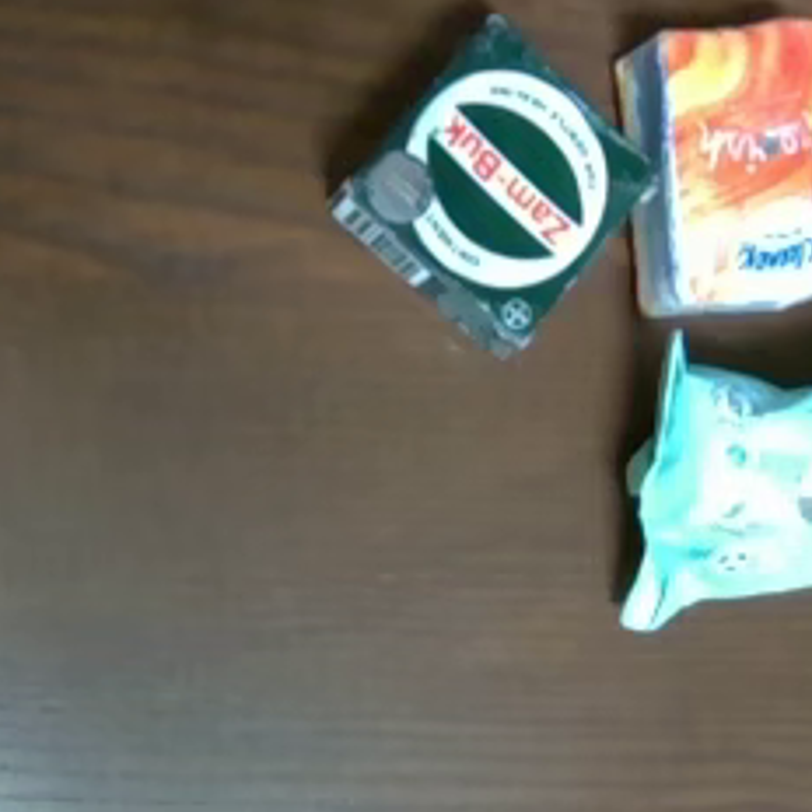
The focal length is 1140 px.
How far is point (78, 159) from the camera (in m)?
0.303
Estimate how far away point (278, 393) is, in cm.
31.5
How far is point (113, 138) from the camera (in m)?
0.304
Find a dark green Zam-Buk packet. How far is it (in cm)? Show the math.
Location: (502, 183)
Edge pixels: (416, 286), (579, 99)
Span in the image = √((579 − 416)² + (286 − 99)²) = 248 px
True span ≈ 6.5 cm
Depth = focal length × true span ÷ span in the image = 1140 × 6.5 ÷ 248 = 29.9 cm
